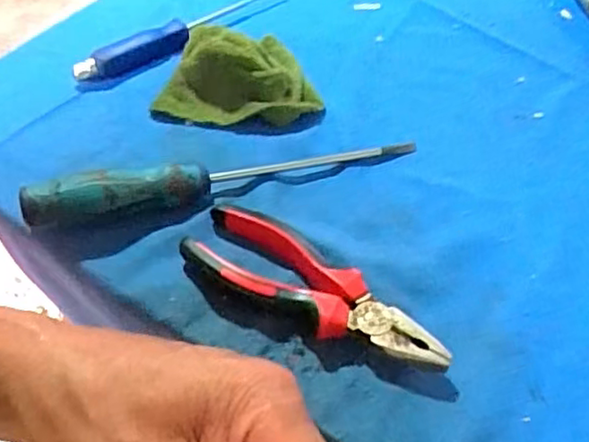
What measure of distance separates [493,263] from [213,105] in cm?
21.8

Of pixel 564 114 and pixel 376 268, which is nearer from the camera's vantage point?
pixel 376 268

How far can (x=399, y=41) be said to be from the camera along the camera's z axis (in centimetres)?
53.0

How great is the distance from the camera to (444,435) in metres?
0.330

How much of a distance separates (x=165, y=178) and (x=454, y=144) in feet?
0.668

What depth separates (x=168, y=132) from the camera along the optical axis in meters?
0.455

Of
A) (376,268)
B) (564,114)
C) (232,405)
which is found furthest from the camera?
(564,114)

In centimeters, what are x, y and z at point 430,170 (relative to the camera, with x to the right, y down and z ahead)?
(9.4, -3.4, 44.2)

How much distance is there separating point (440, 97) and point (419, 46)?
2.44 inches

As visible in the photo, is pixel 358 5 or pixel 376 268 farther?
pixel 358 5

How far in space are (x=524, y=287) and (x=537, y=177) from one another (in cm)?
9.7

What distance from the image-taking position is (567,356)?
36.0 cm

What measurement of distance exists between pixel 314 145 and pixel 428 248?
10.9 cm

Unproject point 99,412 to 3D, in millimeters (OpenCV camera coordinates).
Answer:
(-62, 61, 209)

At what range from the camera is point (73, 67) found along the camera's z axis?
1.541ft

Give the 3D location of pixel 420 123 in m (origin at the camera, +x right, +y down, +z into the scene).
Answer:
(0.091, -0.071, 0.468)

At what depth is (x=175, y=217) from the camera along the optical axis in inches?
15.92

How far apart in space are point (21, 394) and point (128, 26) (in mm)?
347

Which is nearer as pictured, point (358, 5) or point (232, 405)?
point (232, 405)

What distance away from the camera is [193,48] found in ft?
1.521

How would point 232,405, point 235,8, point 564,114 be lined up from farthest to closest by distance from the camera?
point 235,8 > point 564,114 > point 232,405

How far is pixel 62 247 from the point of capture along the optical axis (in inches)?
15.79

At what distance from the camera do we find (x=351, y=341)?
13.97 inches
